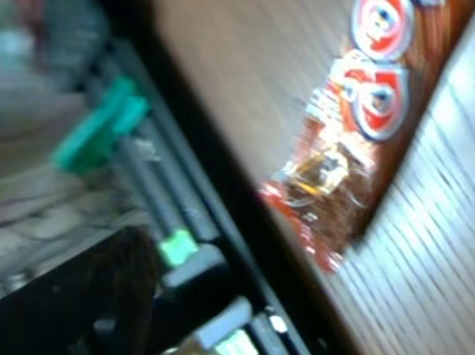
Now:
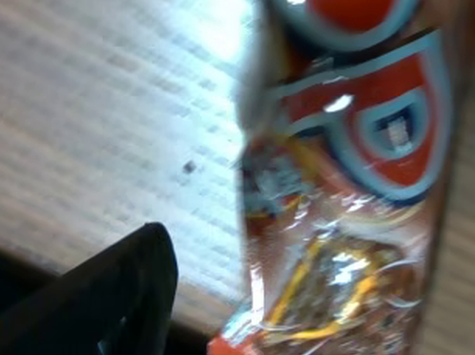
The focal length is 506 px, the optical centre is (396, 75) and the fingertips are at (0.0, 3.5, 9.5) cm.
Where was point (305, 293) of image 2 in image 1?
[315, 167]
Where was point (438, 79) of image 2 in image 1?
[402, 89]
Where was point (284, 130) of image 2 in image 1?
[336, 81]
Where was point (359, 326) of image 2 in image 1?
[330, 198]
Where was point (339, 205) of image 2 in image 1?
[345, 129]
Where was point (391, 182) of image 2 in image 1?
[368, 125]
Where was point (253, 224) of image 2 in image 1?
[310, 121]
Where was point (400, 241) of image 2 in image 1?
[364, 161]
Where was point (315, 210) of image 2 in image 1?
[335, 128]
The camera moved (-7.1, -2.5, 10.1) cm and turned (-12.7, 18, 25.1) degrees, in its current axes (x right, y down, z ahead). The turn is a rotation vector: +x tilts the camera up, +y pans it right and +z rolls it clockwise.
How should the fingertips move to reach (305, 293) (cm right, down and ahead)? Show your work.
Same point in image 1: (315, 167)
Lens distortion: small
Without the rotation = (315, 167) rotated by (12.7, -18, -25.1) degrees = (174, 123)
Disparity in y = 123 - 293 = -170 px
Pixels from centre = 123 - 75 = 48 px
Depth = (focal length * move down - pixels from centre * move ahead) / disparity = (506 * (-2.5) - 48 * 10.1) / (-170) = (-1265 - 484.8) / (-170) = -1749.8 / (-170) = 10.3 cm
Right of the camera = (x - centre x) * depth / focal length = (305 - 396) * 10.3 / 506 = -1.9 cm
Down from the camera = (y - centre y) * depth / focal length = (293 - 75) * 10.3 / 506 = 4.4 cm
From the fingertips = (right, down, depth) - fingertips = (-1.9, 4.4, 10.3) - (0.0, 3.5, 9.5) = (-1.9, 0.9, 0.8) cm
If I closed now, would that point be between the fingertips? maybe
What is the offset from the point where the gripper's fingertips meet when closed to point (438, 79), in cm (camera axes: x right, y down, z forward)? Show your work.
Same point in image 1: (402, 89)
Lens distortion: small
Without the rotation = (402, 89) rotated by (12.7, -18, -25.1) degrees = (222, 9)
Disparity in x = 222 - 438 = -216 px
Pixels from centre = 222 - 396 = -174 px
Depth = (focal length * move right - pixels from centre * move ahead) / disparity = (506 * (-7.1) - (-174) * 10.1) / (-216) = (-3592.6 - (-1757.4)) / (-216) = -1835.2 / (-216) = 8.5 cm
Right of the camera = (x - centre x) * depth / focal length = (438 - 396) * 8.5 / 506 = 0.7 cm
Down from the camera = (y - centre y) * depth / focal length = (79 - 75) * 8.5 / 506 = 0.1 cm
From the fingertips = (right, down, depth) - fingertips = (0.7, 0.1, 8.5) - (0.0, 3.5, 9.5) = (0.7, -3.4, -1.0) cm
If I closed now, would that point be between the fingertips? no
